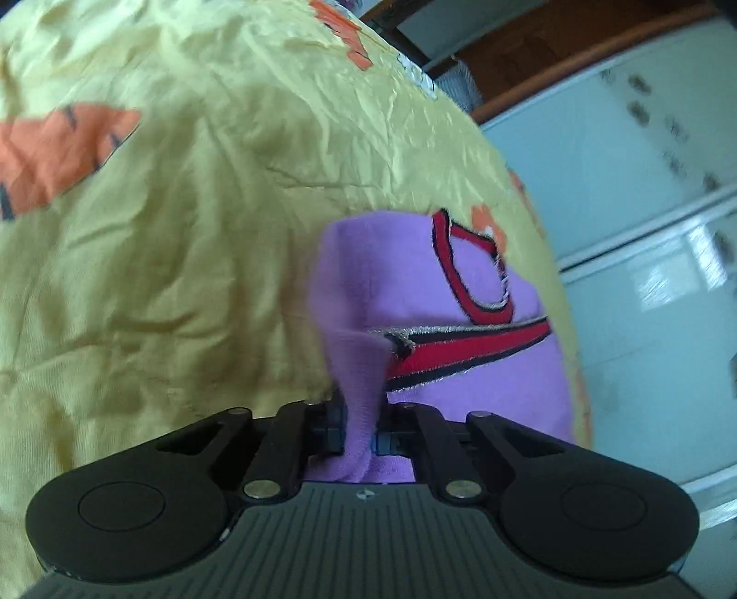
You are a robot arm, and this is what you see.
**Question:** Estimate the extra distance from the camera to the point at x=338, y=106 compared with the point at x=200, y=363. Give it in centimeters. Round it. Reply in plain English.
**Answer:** From the camera, the point at x=338, y=106 is more distant than the point at x=200, y=363 by 13 centimeters.

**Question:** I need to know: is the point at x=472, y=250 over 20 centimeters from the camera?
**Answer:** yep

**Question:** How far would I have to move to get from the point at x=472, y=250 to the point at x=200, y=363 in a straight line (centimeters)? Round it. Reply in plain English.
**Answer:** As the crow flies, the point at x=472, y=250 to the point at x=200, y=363 is 27 centimeters.

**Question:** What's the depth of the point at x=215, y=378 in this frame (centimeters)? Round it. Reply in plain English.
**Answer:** The depth of the point at x=215, y=378 is 11 centimeters.

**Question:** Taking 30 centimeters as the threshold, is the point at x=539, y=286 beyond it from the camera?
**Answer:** yep

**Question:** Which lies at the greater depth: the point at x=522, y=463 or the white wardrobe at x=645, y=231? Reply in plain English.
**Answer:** Of the point at x=522, y=463 and the white wardrobe at x=645, y=231, the more remote from the camera is the white wardrobe at x=645, y=231.

